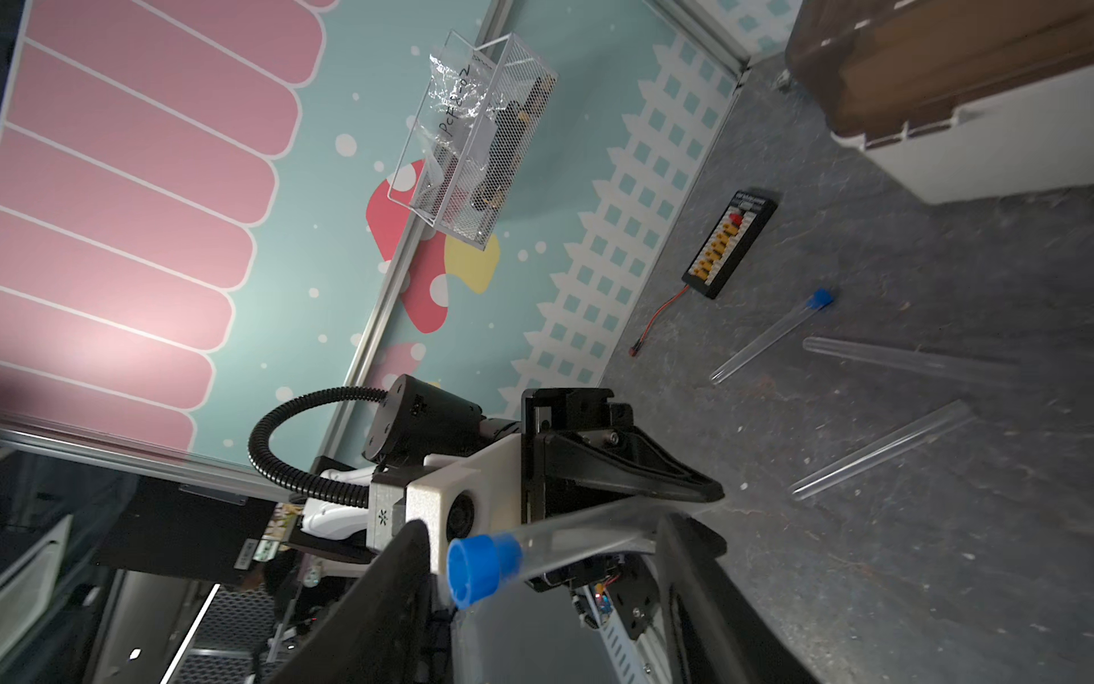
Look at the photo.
checking depth order, the test tube at x=822, y=297 or the blue stopper at x=484, y=559 nearer the camera?
Answer:
The blue stopper
If you stretched a string from the test tube at x=822, y=297 straight to the blue stopper at x=484, y=559, how long would it be? Answer in centimeters.
Answer:
Approximately 44.4 cm
Please, the length of the blue stopper at x=484, y=559? Answer in centimeters.
Answer:
Approximately 2.2 cm
